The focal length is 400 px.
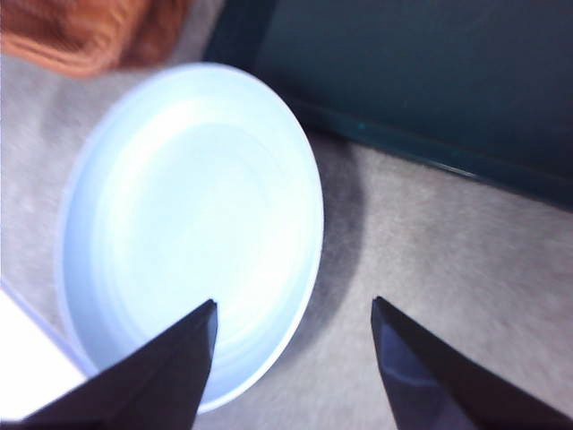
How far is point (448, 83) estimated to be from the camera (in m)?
0.196

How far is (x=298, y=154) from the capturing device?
21.5cm

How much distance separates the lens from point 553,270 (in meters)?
0.166

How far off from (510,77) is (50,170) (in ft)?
1.148

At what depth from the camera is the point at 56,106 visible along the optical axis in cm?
36.0

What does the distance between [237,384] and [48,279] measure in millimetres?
217

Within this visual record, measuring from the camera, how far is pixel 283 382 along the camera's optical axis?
0.706 ft

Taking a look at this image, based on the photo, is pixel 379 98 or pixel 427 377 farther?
pixel 379 98

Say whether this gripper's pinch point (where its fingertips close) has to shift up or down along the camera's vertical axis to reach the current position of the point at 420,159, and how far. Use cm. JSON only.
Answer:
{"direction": "up", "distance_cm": 5.6}

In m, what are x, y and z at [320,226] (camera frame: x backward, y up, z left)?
(-0.192, -0.006, -0.013)

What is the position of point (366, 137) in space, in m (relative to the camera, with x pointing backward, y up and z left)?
(-0.209, 0.040, -0.038)

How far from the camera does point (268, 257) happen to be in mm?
232

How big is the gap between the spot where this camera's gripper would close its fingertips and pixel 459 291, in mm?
94

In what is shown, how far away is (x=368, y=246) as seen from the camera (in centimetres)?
20.5

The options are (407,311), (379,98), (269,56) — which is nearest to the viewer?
(407,311)

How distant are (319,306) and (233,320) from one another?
0.056 m

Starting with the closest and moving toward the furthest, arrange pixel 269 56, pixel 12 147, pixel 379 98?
pixel 379 98 < pixel 269 56 < pixel 12 147

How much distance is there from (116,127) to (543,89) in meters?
0.246

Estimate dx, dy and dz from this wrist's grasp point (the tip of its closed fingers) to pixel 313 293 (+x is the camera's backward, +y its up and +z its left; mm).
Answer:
(-93, -13, -10)

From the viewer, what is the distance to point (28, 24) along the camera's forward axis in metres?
0.343

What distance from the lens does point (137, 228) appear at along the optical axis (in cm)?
28.5

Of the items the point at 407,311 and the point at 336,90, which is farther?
the point at 336,90

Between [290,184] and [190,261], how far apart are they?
8.5cm

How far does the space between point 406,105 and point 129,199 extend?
199mm

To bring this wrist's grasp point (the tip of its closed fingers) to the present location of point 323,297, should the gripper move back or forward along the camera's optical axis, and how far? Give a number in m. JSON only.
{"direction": "forward", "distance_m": 0.089}

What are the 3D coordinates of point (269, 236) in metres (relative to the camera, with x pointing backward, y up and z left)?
(-0.234, -0.013, 0.014)
